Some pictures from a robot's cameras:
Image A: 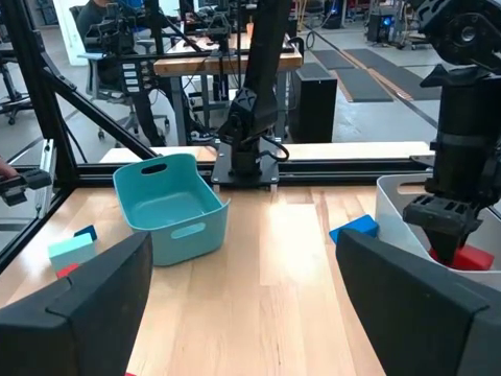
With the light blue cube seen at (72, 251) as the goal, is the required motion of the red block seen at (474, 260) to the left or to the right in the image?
left
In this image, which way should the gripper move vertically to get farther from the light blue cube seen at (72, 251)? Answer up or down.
up
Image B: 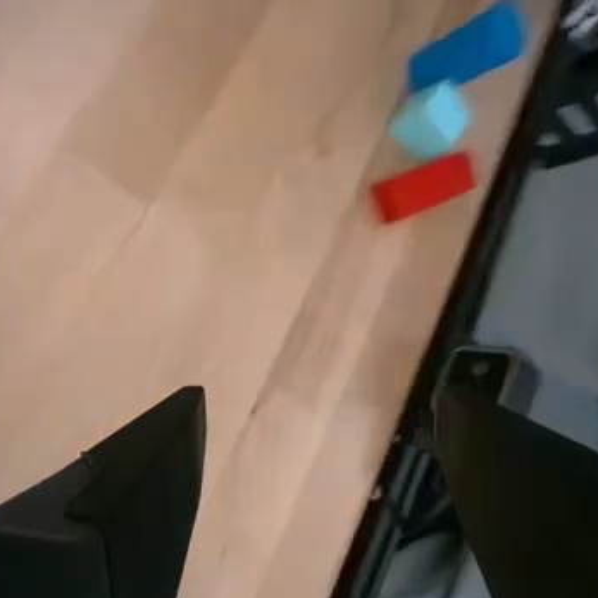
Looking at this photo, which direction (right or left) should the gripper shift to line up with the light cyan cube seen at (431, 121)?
right
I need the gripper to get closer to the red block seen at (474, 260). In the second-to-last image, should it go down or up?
down
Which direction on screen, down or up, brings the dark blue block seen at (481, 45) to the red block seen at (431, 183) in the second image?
down
